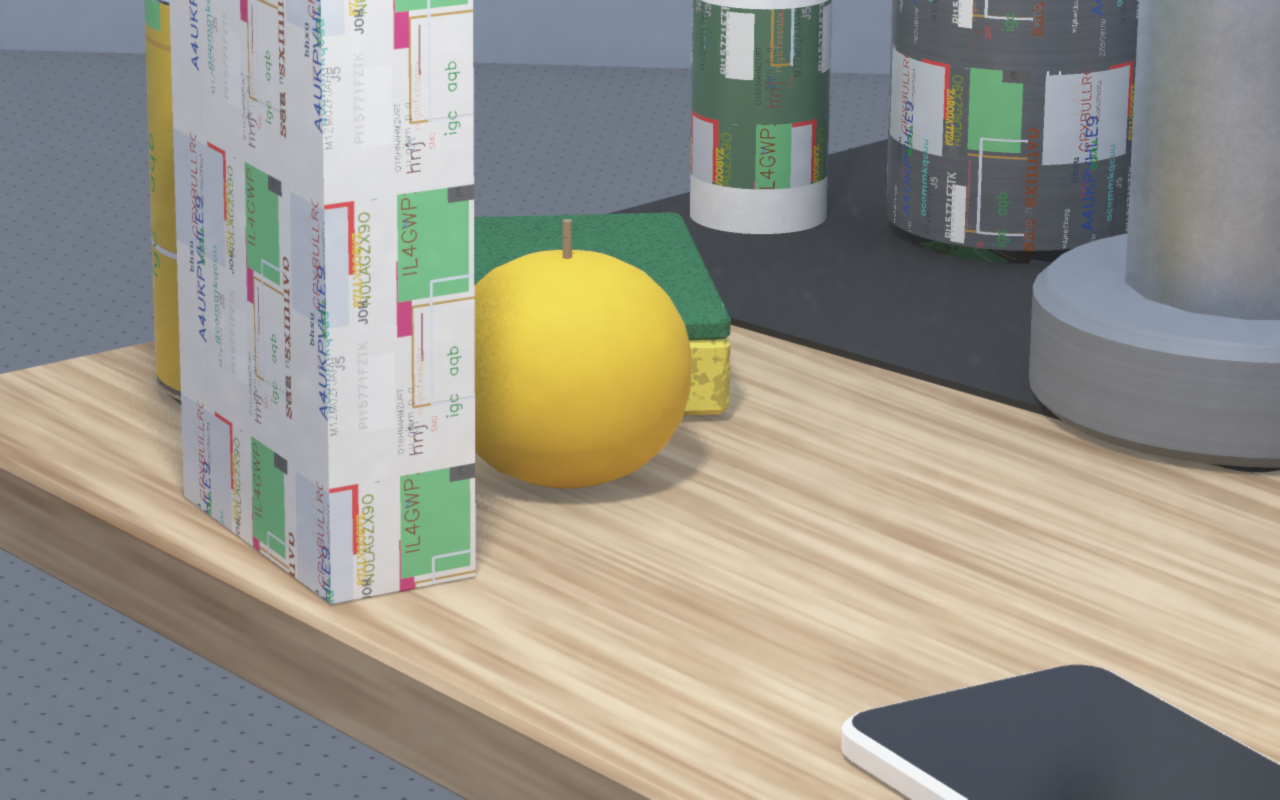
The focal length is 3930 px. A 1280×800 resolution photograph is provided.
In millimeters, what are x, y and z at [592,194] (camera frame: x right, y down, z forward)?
(-47, -204, 3903)

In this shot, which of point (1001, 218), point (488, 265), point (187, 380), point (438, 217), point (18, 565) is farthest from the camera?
point (18, 565)

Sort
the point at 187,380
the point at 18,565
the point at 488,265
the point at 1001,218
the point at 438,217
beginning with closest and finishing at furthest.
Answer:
the point at 438,217 → the point at 187,380 → the point at 488,265 → the point at 1001,218 → the point at 18,565

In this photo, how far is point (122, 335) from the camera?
3.44 meters

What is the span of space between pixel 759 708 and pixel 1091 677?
7.7cm

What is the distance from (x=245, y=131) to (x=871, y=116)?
3272mm

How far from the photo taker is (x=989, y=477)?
1.06 m

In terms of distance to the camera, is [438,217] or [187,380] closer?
[438,217]

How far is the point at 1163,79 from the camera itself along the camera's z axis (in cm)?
107.0

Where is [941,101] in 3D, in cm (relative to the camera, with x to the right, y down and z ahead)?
(9.5, -9.4, 123.6)

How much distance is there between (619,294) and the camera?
40.36 inches

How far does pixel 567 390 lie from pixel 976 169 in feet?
0.86

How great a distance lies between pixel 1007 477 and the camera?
1061mm

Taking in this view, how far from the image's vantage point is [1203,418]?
105.9 cm

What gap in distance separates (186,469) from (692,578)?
0.14 m

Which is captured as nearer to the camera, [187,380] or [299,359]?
[299,359]

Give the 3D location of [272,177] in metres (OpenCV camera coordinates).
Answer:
(-0.090, -0.054, 0.957)

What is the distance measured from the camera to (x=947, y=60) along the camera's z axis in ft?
4.04

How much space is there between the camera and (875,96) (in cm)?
429.7

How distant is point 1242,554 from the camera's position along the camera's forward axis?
100.6cm

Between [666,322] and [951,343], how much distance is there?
0.16 meters

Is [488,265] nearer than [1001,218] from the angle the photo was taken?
Yes

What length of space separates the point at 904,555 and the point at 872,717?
4.99 inches
